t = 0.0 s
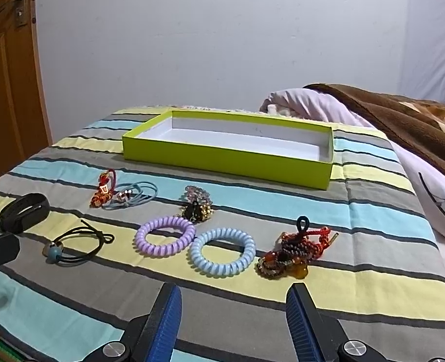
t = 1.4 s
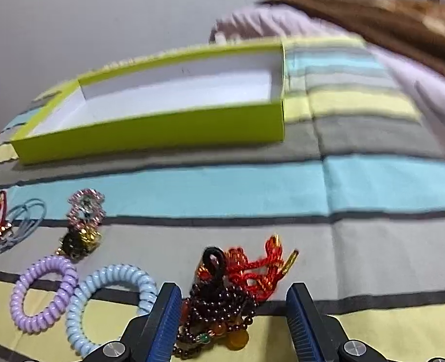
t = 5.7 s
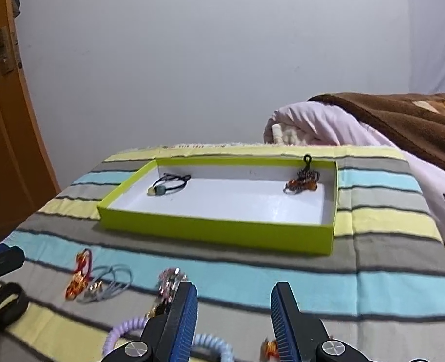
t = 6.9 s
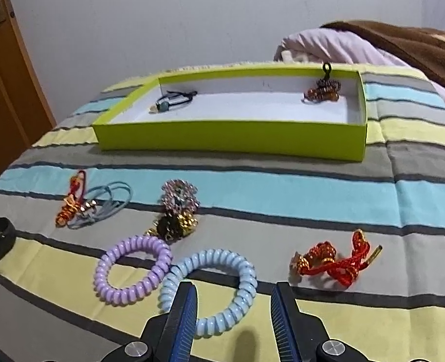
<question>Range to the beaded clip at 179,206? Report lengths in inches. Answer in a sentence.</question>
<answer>It's 8.5 inches away.</answer>
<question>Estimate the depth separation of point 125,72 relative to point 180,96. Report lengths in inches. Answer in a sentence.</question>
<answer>Point 125,72 is 34.3 inches farther back.</answer>
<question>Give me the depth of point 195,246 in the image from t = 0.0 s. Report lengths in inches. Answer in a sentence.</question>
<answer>I'd estimate 9.4 inches.</answer>
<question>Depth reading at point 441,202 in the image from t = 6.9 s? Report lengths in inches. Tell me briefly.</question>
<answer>6.8 inches from the camera.</answer>
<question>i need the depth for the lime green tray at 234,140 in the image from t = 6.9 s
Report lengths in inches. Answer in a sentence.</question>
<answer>I'd say 10.1 inches.</answer>
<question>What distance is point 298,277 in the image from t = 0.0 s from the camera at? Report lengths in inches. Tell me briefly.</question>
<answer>Around 8.6 inches.</answer>
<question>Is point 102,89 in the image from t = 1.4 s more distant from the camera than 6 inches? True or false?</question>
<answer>True.</answer>
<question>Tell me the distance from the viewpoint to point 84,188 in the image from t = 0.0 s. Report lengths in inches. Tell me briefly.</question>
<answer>Roughly 13.4 inches.</answer>
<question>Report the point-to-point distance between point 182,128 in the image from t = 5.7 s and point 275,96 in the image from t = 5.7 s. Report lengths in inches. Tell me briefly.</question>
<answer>Straight line: 19.0 inches.</answer>
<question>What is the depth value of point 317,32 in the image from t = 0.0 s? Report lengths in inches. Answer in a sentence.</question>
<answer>I'd estimate 56.3 inches.</answer>
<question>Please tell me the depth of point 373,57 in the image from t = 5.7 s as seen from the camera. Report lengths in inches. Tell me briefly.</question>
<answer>57.4 inches from the camera.</answer>
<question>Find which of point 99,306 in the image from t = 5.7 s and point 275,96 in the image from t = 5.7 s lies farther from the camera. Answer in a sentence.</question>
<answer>That's point 275,96 in the image from t = 5.7 s.</answer>
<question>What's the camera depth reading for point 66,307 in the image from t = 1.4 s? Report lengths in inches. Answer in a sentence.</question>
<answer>That's 5.5 inches.</answer>
